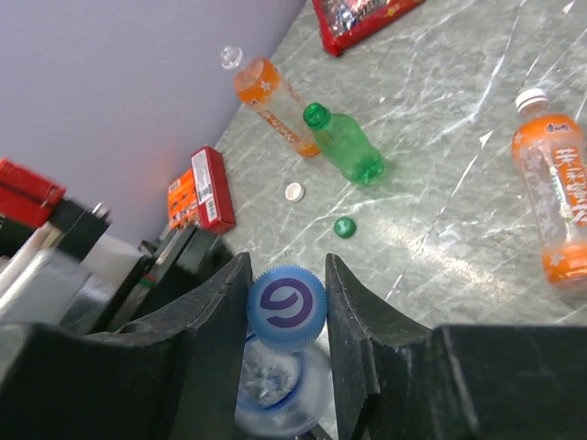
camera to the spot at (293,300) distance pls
Roughly 13.2 cm
